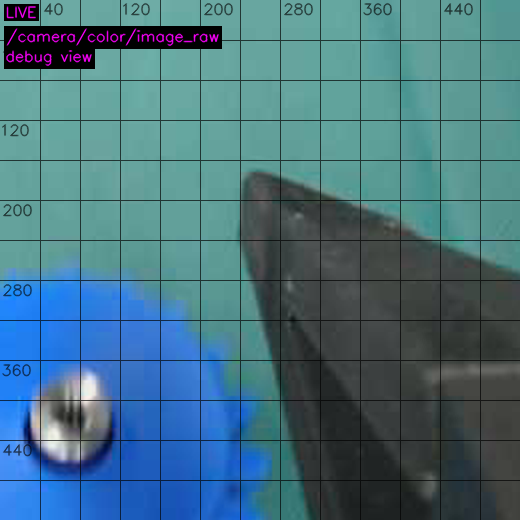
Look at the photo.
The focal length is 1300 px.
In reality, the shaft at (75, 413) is 12 mm wide.
